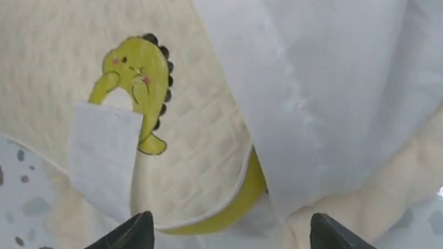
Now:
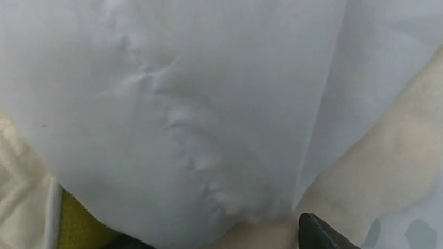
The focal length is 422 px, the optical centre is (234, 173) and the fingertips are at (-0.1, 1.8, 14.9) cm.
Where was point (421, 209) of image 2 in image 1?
[438, 203]
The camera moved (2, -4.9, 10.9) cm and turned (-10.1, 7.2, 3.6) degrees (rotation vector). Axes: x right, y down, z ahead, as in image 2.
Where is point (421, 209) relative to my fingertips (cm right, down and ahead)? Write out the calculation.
Match in image 1: (438, 203)
Lens distortion: small
Without the rotation = (438, 203) rotated by (10.1, -7.2, -3.6) degrees = (376, 118)
Disparity in y = 118 - 209 = -91 px
Pixels from centre = 118 - 173 = -55 px
Depth = (focal length * move down - pixels from centre * move ahead) / disparity = (422 * (-4.9) - (-55) * 10.9) / (-91) = (-2067.8 - (-599.5)) / (-91) = -1468.3 / (-91) = 16.1 cm
Right of the camera = (x - centre x) * depth / focal length = (421 - 234) * 16.1 / 422 = 7.1 cm
Down from the camera = (y - centre y) * depth / focal length = (209 - 173) * 16.1 / 422 = 1.4 cm
Offset = (right, down, depth) - fingertips = (7.1, 1.4, 16.1) - (-0.1, 1.8, 14.9) = (7.2, -0.4, 1.2) cm
Between the fingers? no
